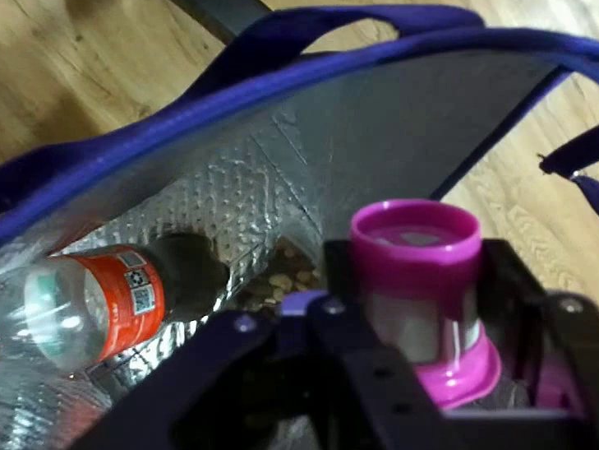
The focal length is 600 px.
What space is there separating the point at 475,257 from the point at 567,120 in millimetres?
1225

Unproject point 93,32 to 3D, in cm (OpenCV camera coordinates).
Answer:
(-37.2, -34.7, 109.5)

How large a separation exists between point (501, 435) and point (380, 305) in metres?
0.06

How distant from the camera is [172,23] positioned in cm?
111.6

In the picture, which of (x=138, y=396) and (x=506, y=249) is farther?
(x=506, y=249)

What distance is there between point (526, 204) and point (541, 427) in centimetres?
123.6

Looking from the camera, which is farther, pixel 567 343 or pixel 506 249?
pixel 506 249

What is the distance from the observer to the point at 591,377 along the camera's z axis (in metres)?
0.10

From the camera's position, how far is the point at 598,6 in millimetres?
1195

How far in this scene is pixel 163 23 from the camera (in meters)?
1.11

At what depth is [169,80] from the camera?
1.13 metres

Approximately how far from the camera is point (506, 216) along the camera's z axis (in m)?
1.24

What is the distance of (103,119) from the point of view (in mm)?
1117

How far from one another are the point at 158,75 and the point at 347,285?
106.0cm

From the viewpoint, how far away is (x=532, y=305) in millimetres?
131

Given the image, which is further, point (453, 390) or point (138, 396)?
point (453, 390)

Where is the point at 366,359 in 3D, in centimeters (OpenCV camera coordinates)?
(1.1, 2.3, 10.1)
